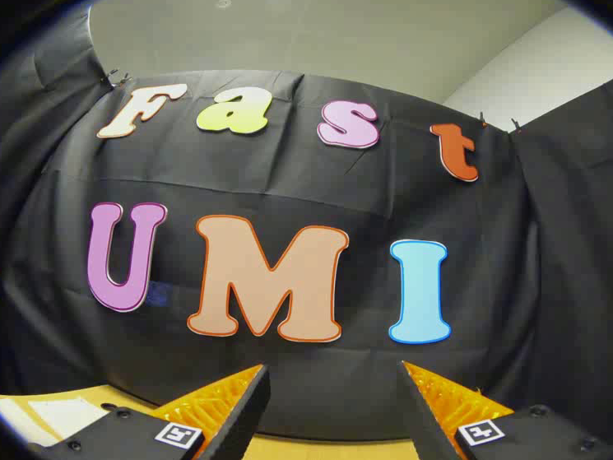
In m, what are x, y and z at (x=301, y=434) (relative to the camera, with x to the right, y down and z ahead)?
(-0.030, 0.585, 0.479)

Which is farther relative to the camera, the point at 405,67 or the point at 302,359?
the point at 405,67

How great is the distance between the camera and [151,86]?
0.934 meters

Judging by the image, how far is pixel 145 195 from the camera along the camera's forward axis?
68.3 cm

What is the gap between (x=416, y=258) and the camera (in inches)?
26.43

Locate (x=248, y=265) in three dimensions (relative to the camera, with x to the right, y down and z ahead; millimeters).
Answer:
(-145, 96, 633)

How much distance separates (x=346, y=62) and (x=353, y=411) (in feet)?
9.519

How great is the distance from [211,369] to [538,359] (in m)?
0.993

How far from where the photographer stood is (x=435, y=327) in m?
0.586

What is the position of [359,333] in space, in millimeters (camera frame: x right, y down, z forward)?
(129, 288, 592)

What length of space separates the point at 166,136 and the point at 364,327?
931 millimetres

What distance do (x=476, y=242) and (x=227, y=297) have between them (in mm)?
759

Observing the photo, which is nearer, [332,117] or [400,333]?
[400,333]

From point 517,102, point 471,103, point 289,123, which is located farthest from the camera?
point 471,103

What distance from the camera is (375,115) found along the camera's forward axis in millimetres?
923

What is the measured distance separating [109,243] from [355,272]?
2.304 ft

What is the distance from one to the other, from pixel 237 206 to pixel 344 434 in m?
0.749

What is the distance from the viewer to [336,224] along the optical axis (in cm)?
70.7

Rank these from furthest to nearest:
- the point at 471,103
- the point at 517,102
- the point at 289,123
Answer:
1. the point at 471,103
2. the point at 517,102
3. the point at 289,123

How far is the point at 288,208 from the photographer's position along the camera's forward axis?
71.5 cm

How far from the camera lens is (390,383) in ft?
1.734

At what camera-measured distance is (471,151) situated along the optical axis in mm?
911

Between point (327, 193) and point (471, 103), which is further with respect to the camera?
point (471, 103)
